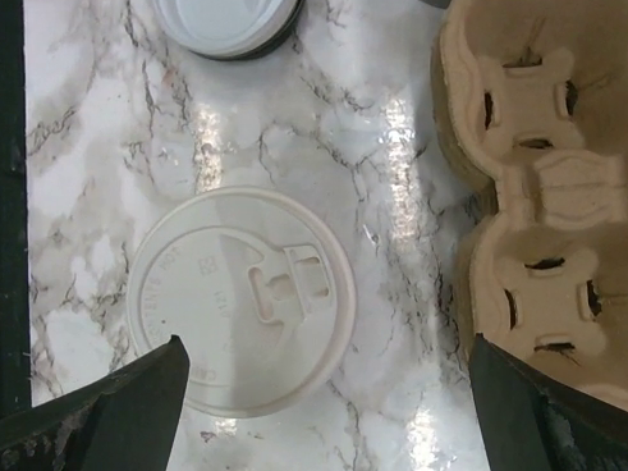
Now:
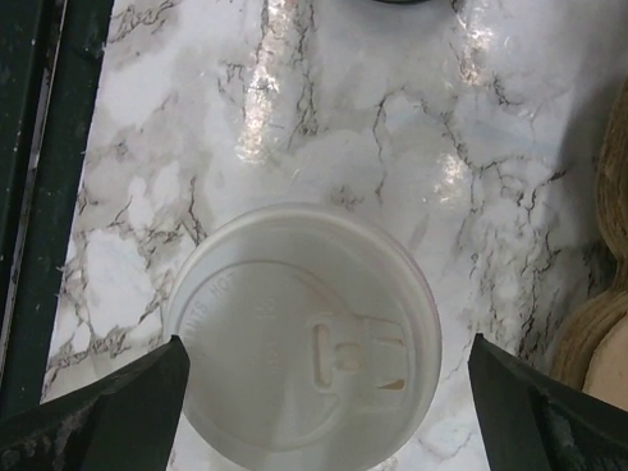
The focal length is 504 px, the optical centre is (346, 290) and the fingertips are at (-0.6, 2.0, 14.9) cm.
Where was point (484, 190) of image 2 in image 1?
[364, 181]
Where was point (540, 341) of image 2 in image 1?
[453, 291]
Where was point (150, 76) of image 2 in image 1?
[68, 172]
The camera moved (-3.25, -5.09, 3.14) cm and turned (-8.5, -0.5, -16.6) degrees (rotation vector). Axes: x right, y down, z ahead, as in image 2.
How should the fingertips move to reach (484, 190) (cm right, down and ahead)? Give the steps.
In image 1: (364, 181)
Lens distortion: small
Without the rotation = (364, 181) rotated by (8.5, 0.5, 16.6) degrees = (412, 111)
Shift in y = 111 - 190 = -79 px
Pixels from centre = 111 - 290 = -179 px
Depth = (focal length * move down - pixels from centre * move ahead) / shift = (504 * (-5.09) - (-179) * 3.14) / (-79) = (-2565.36 - (-562.06)) / (-79) = -2003.3 / (-79) = 25.4 cm
Right of the camera = (x - centre x) * depth / focal length = (484 - 346) * 25.4 / 504 = 7.0 cm
Down from the camera = (y - centre y) * depth / focal length = (190 - 290) * 25.4 / 504 = -5.0 cm
From the fingertips = (right, down, depth) - fingertips = (7.0, -5.0, 25.4) - (-0.6, 2.0, 14.9) = (7.6, -7.0, 10.5) cm
Between the fingers? no
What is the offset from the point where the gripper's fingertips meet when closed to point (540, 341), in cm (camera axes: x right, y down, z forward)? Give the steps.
In image 1: (453, 291)
Lens distortion: small
Without the rotation = (453, 291) rotated by (8.5, 0.5, 16.6) degrees = (464, 248)
Shift in y = 248 - 341 = -93 px
Pixels from centre = 248 - 290 = -42 px
Depth = (focal length * move down - pixels from centre * move ahead) / shift = (504 * (-5.09) - (-42) * 3.14) / (-93) = (-2565.36 - (-131.88)) / (-93) = -2433.48 / (-93) = 26.2 cm
Right of the camera = (x - centre x) * depth / focal length = (540 - 346) * 26.2 / 504 = 10.1 cm
Down from the camera = (y - centre y) * depth / focal length = (341 - 290) * 26.2 / 504 = 2.7 cm
From the fingertips = (right, down, depth) - fingertips = (10.1, 2.7, 26.2) - (-0.6, 2.0, 14.9) = (10.7, 0.7, 11.3) cm
Between the fingers? no
